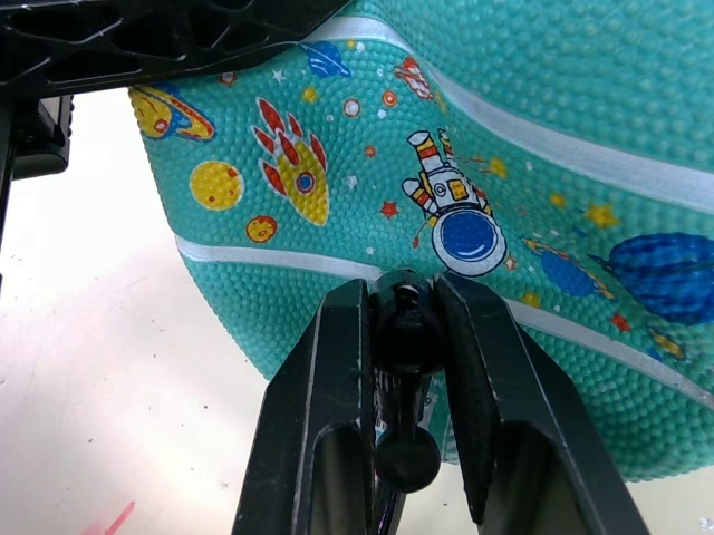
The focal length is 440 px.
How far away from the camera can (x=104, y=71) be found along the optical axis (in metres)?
0.08

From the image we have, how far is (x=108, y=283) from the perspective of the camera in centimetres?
22.6

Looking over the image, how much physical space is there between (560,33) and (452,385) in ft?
0.21

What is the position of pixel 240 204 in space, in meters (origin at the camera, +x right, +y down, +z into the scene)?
(-0.029, -0.014, 0.107)

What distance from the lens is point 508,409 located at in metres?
0.06

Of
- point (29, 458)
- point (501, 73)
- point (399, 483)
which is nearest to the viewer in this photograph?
point (501, 73)

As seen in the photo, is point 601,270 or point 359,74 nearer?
point 601,270

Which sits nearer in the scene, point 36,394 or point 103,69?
point 103,69

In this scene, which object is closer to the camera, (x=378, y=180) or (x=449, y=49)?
(x=449, y=49)

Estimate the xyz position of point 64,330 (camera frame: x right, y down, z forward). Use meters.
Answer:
(-0.149, 0.035, 0.216)

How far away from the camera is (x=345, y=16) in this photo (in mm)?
92

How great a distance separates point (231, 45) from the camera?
0.09 m

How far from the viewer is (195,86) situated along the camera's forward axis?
0.314 feet

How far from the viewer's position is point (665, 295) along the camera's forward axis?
0.07 meters

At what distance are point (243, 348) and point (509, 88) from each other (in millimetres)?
90

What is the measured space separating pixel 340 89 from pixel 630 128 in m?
0.06

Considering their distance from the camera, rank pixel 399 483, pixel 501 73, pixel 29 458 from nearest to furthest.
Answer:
pixel 501 73 → pixel 399 483 → pixel 29 458

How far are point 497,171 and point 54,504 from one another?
212mm

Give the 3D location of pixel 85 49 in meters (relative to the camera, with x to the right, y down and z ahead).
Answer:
(-0.050, -0.039, 0.078)

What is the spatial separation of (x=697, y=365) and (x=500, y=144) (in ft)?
0.17

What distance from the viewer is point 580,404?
6.2cm

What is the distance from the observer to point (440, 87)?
8.1cm
